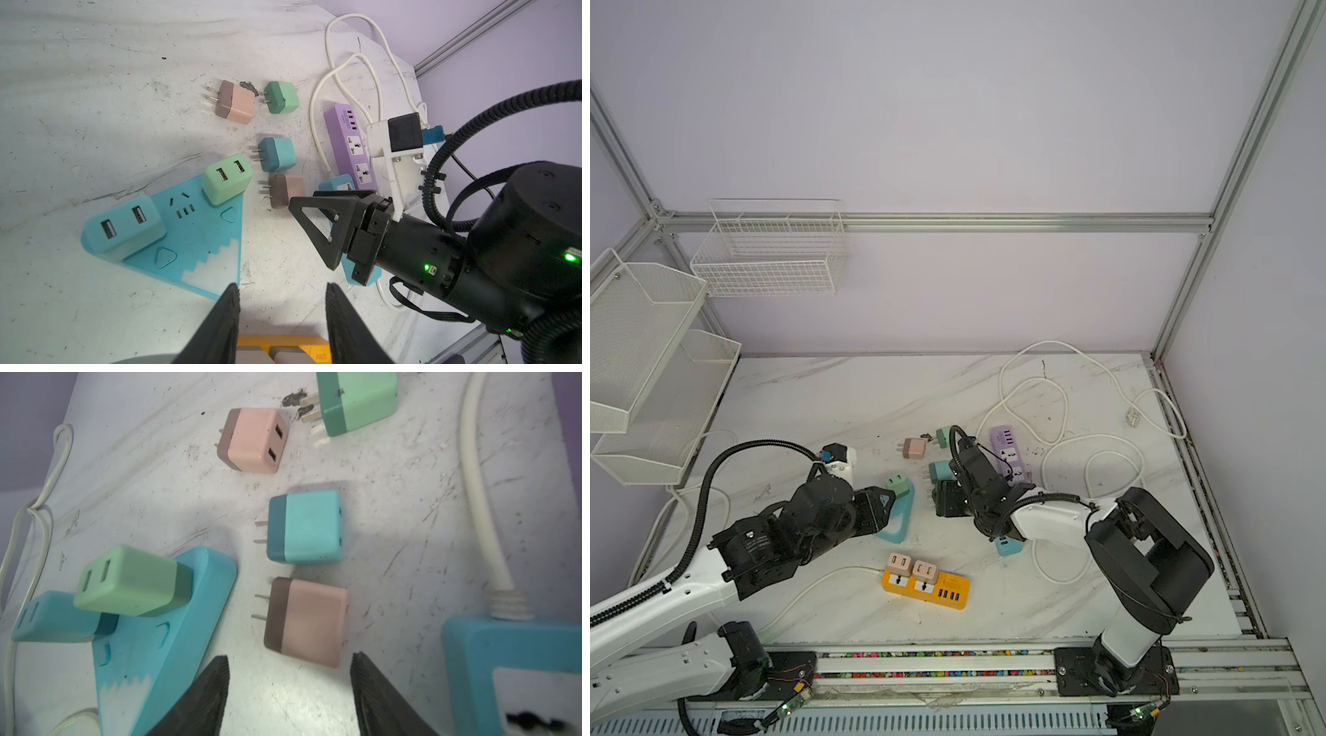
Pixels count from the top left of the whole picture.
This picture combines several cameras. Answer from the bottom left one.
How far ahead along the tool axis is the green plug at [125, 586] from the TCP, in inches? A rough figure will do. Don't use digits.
One inch

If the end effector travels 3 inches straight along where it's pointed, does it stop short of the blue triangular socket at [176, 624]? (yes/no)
No

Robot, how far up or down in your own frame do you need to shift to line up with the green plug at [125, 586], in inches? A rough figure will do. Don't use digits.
One inch up

